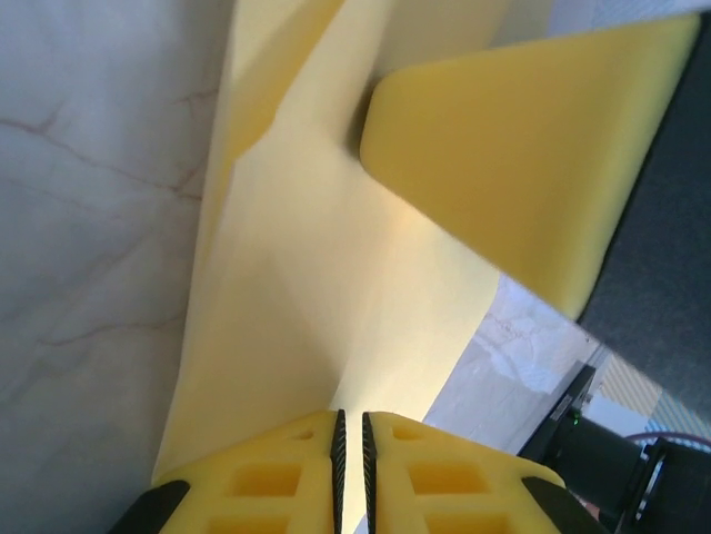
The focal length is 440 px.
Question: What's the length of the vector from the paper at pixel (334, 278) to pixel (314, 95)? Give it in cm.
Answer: approximately 3.2 cm

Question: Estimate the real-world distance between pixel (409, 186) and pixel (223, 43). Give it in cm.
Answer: approximately 2.9 cm

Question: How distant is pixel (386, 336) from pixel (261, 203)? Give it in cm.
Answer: approximately 5.0 cm

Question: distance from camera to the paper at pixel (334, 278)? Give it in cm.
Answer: approximately 7.8 cm

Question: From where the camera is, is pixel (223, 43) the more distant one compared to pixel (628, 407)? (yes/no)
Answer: no

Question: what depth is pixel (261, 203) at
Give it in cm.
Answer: approximately 6.1 cm

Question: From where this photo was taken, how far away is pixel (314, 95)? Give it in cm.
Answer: approximately 6.1 cm

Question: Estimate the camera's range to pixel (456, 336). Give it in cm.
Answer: approximately 13.4 cm

